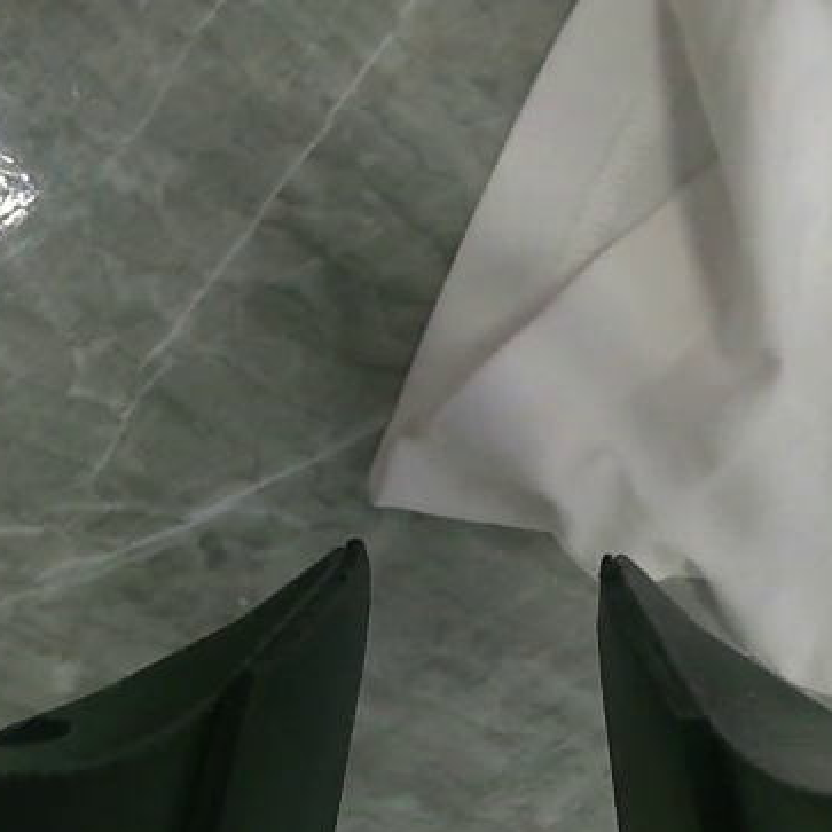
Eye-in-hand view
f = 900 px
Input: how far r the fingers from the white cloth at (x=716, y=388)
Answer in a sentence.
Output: The gap between the jaw tips and the white cloth at (x=716, y=388) is about 7.7 centimeters.
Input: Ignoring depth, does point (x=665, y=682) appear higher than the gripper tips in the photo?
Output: No.
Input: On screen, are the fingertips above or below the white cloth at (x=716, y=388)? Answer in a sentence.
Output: The fingertips appear below the white cloth at (x=716, y=388) in the picture.
